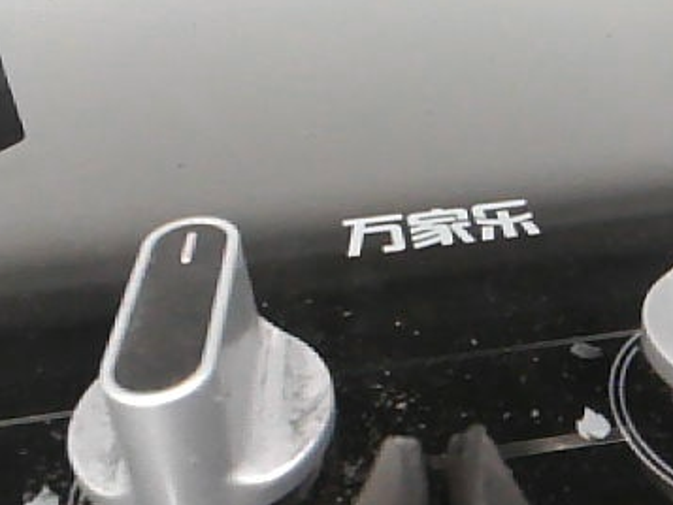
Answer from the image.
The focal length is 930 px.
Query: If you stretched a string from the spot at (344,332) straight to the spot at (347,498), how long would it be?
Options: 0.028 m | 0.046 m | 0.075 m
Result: 0.046 m
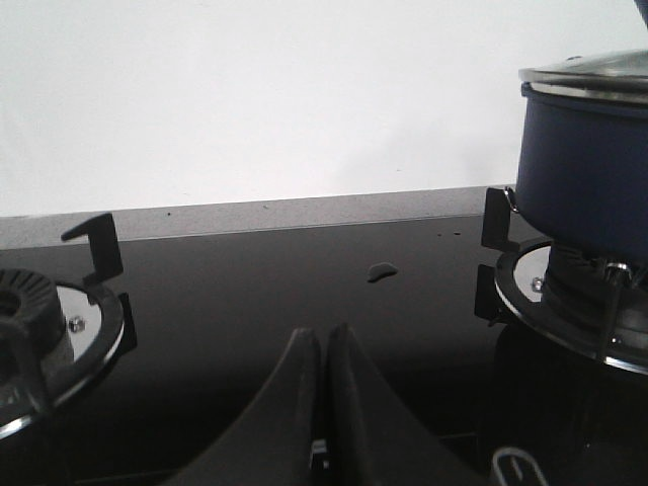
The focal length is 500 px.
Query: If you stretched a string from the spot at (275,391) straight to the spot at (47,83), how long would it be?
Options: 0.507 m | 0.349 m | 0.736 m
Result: 0.507 m
